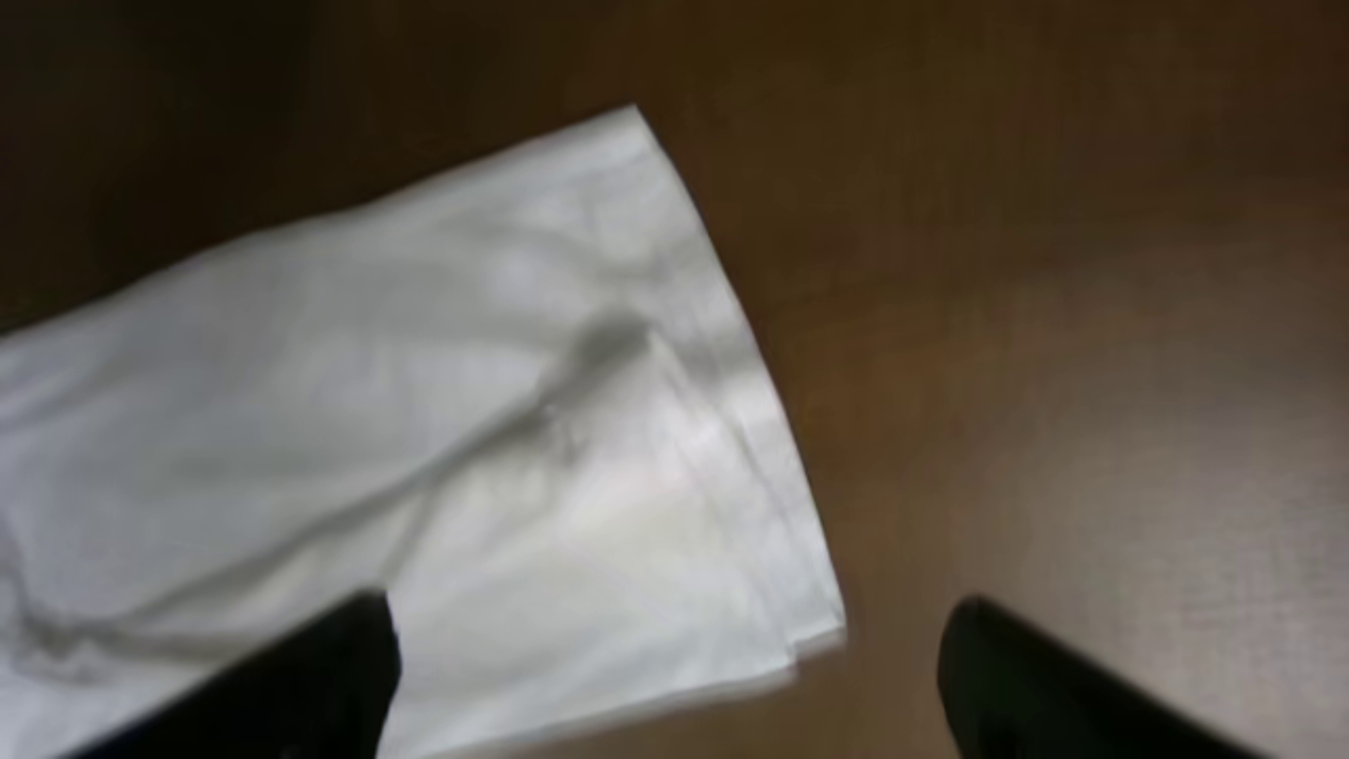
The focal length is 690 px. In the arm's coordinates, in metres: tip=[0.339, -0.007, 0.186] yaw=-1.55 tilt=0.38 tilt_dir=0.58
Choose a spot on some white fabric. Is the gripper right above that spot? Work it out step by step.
White fabric: at (428, 399)
Going straight down, the gripper lands at: (770, 412)
Gap right in the image ≈ -0.157 m
Gap up in the image ≈ 0.000 m
Image right, in the arm's axes = (cos(yaw), sin(yaw)) = (cos(-1.55), sin(-1.55)) = (0.021, -1.000)
Image up, in the arm's axes = (-sin(yaw), cos(yaw)) = (1.000, 0.021)
Move = gap right * image right + gap up * image up = -0.157 * (0.021, -1.000) + 0.000 * (1.000, 0.021) = (-0.003, 0.157) m
New position = tip + move = (0.339, -0.007) + (-0.003, 0.157) = (0.336, 0.150) m
Length of the move = sqrt((-0.003)^2 + 0.157^2) = 0.157 m
Lined up (within 0.02 m)? 0.157 >= 0.02, so no
